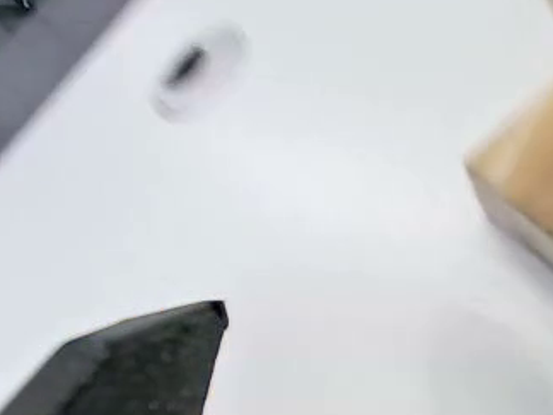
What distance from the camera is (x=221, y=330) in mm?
101

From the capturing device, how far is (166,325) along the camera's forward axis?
0.084 metres

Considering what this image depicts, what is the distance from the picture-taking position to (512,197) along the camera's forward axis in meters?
0.144

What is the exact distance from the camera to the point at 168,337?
83 millimetres

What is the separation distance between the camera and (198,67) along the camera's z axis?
37.0cm

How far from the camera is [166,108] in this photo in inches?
14.29

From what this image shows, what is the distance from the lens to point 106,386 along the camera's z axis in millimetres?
67

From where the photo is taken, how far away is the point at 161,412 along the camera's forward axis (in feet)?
0.254

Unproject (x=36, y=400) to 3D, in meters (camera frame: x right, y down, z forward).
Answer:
(-0.027, 0.022, 0.063)

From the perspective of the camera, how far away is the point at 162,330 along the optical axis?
0.082 meters
